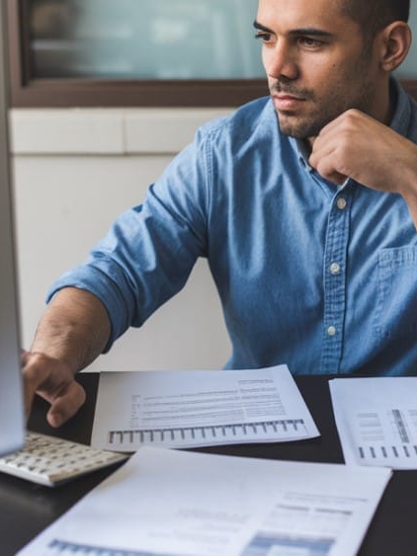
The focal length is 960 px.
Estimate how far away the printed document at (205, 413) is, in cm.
113.1
